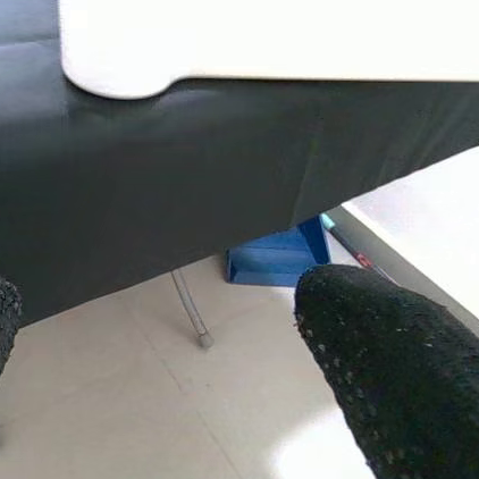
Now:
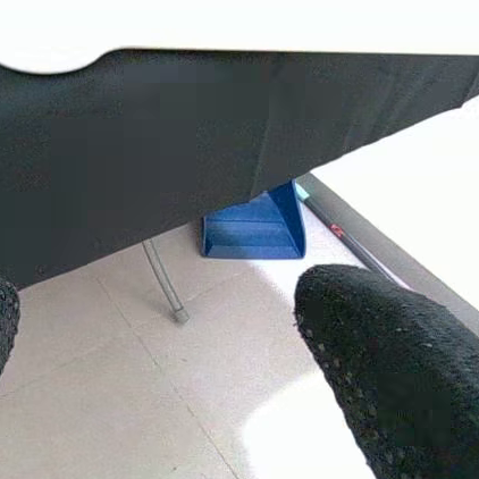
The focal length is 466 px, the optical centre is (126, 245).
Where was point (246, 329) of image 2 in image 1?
[271, 356]
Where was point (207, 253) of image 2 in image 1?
[232, 279]
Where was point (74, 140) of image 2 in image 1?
[138, 165]
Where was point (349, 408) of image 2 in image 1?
on the gripper
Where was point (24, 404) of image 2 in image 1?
[49, 422]
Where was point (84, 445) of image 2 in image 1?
[107, 466]
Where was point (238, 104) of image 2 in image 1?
[285, 137]
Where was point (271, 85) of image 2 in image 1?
[316, 119]
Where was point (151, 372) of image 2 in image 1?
[175, 396]
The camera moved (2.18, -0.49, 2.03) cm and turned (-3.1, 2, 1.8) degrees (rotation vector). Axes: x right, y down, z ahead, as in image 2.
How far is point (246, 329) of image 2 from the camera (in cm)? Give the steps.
Same point in image 1: (271, 356)
Lens distortion: small
With the camera's turn undone = (271, 356) rotated by (3.1, -2, -1.8) degrees = (255, 324)
Disparity in x = 255 − 246 = 9 px, too small to triangulate
Depth by eye ≈ 95.2 cm
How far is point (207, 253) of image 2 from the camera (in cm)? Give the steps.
Same point in image 1: (232, 279)
Lens distortion: small
With the camera's turn undone = (232, 279) rotated by (3.1, -2, -1.8) degrees = (215, 251)
Disparity in x = 215 − 207 = 8 px, too small to triangulate
Depth by eye ≈ 102.4 cm
